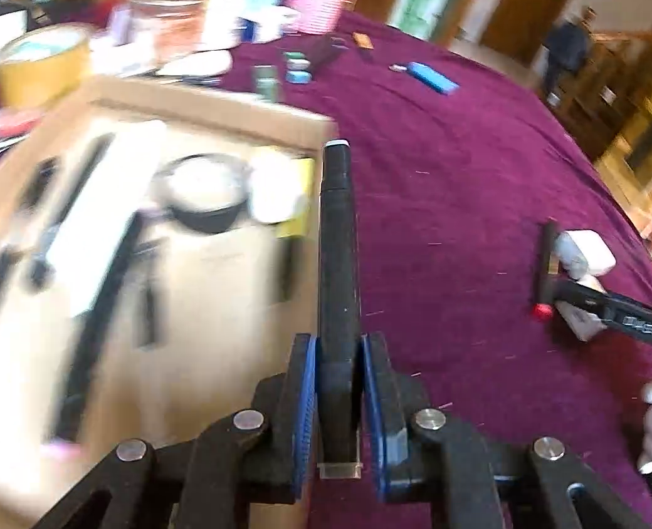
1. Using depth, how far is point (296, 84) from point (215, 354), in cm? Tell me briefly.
The segment joining point (296, 84) and point (215, 354) has a length of 32.0 centimeters.
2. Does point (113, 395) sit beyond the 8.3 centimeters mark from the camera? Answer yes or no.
Yes.
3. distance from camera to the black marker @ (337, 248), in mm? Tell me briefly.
The distance between the lens and the black marker @ (337, 248) is 134 millimeters.
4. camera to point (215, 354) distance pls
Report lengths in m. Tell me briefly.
Point (215, 354) appears at a camera distance of 0.183 meters.
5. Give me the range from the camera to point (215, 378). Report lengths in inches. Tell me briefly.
Point (215, 378) appears at a camera distance of 6.9 inches.
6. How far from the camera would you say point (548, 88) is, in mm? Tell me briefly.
Point (548, 88) has a depth from the camera of 2681 millimeters.
